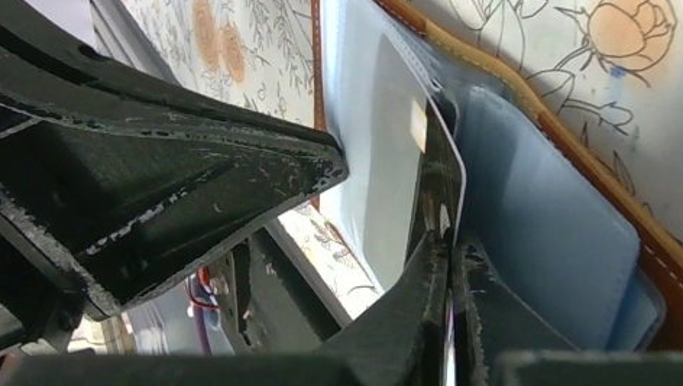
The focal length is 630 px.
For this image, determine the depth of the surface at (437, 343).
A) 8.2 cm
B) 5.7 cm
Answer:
A
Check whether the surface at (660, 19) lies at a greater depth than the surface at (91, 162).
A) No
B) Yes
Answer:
A
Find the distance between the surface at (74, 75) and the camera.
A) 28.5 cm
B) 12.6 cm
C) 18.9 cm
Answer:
C
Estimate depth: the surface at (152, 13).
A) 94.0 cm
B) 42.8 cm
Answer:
B
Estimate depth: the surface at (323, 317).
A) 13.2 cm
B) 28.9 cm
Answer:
B
